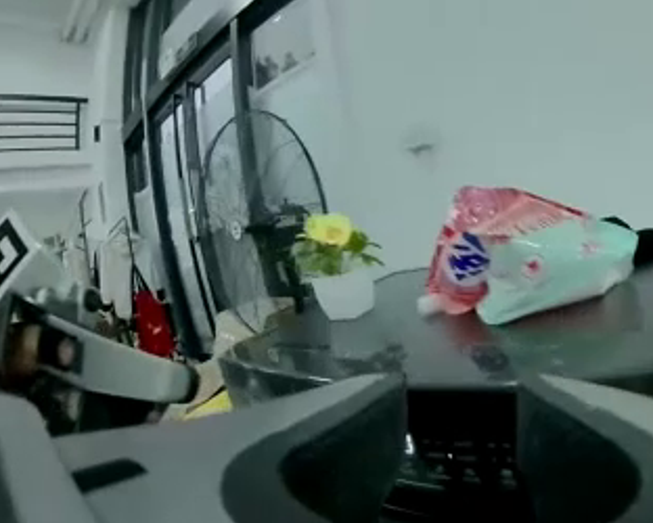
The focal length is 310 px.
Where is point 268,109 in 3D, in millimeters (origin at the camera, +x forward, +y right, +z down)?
(1964, -407, -927)

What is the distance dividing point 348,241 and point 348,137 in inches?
33.48

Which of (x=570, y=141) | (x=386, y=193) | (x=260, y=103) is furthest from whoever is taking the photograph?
(x=260, y=103)

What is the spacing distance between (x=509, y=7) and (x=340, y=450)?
112.5 centimetres

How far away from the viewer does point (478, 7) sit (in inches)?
28.76

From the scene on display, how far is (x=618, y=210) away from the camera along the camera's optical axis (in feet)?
1.952

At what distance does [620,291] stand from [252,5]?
8.284 ft

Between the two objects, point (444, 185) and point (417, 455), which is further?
point (444, 185)

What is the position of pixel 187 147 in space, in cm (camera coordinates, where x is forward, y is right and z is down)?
(265.5, -119.3, -89.0)

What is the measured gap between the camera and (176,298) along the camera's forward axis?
10.875 feet

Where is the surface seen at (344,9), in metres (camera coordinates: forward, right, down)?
(1.085, -0.010, -0.999)

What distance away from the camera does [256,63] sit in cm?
200.8

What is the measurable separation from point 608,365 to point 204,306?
10.001 feet

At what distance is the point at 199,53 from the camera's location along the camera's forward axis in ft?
7.708

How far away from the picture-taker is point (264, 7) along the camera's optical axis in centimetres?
185.5

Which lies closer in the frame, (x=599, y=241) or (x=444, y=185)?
(x=599, y=241)

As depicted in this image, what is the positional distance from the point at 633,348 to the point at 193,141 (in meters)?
2.993

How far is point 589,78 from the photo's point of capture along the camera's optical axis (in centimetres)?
56.4

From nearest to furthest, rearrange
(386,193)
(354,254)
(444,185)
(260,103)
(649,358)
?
(649,358) < (354,254) < (444,185) < (386,193) < (260,103)

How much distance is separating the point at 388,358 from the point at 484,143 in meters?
0.807

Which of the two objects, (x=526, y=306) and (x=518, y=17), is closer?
(x=526, y=306)

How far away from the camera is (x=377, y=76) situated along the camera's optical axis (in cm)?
104.0

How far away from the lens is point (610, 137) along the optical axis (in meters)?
0.565
